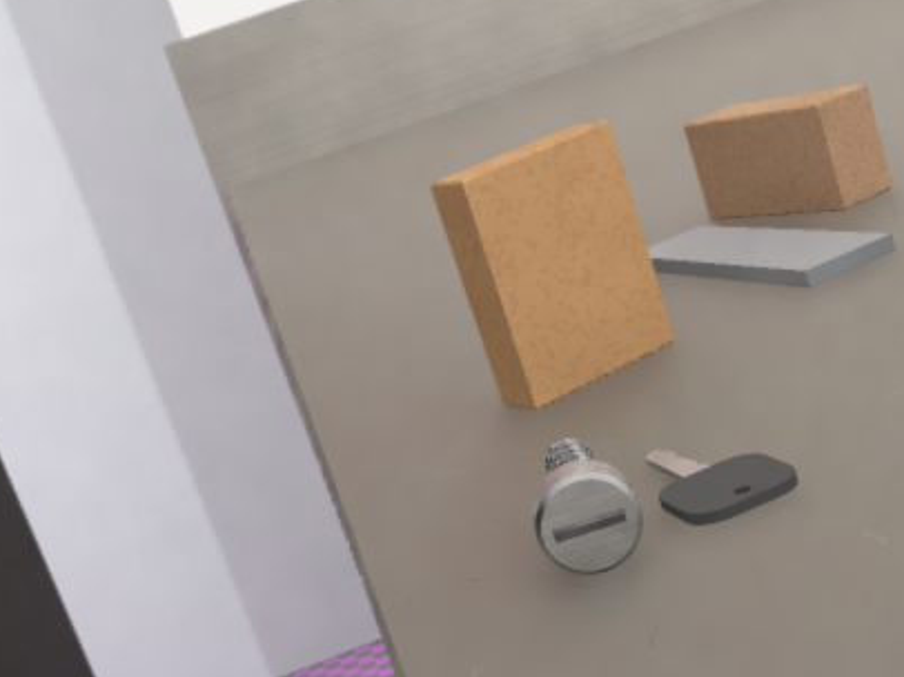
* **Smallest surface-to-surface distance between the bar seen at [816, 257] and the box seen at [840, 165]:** 2.6 centimeters
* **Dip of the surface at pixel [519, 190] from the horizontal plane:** 90 degrees
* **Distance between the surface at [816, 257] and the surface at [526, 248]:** 10.8 centimeters
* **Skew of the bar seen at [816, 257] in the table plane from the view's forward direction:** 18 degrees
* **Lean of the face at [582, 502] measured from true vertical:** 0 degrees
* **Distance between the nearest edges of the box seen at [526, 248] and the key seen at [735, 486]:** 8.2 centimeters
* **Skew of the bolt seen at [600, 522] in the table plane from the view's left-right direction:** 89 degrees
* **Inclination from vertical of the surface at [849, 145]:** 0 degrees
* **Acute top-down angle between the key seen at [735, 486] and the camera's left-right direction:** 73 degrees
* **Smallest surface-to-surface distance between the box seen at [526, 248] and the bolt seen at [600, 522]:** 9.4 centimeters
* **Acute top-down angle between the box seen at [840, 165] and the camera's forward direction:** 28 degrees
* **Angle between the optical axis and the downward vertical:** 78 degrees
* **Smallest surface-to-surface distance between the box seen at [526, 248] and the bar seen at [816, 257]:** 4.8 centimeters
